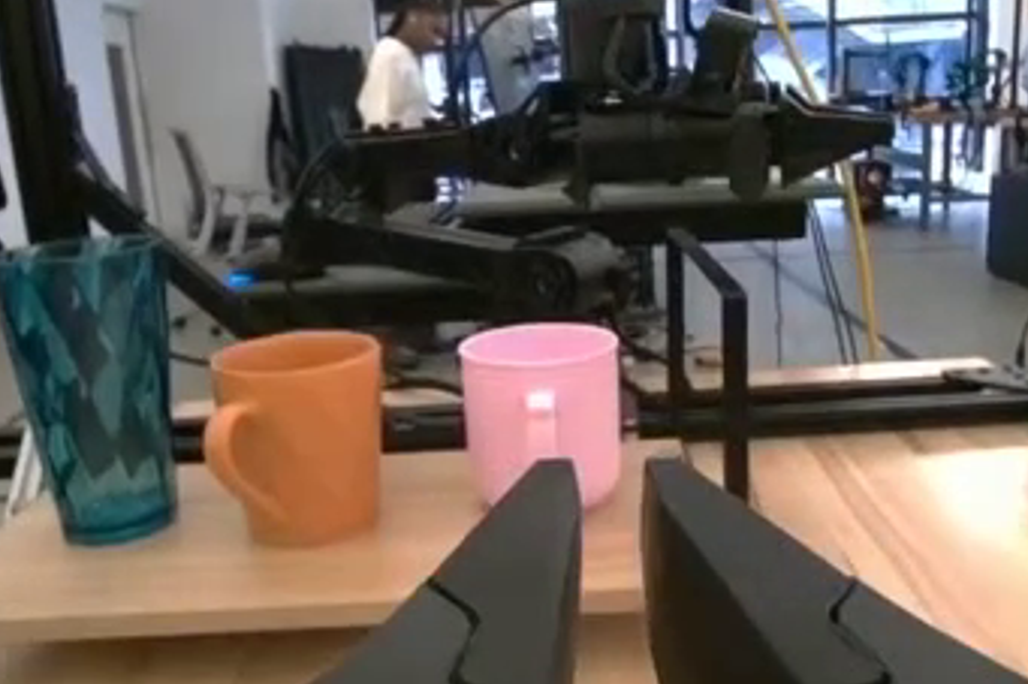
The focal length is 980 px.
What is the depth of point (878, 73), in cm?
539.4
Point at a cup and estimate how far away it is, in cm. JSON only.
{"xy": [76, 290], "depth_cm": 49.1}
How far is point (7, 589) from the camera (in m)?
0.475
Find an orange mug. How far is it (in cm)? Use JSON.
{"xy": [290, 438], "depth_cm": 48.3}
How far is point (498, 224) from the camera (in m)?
0.762
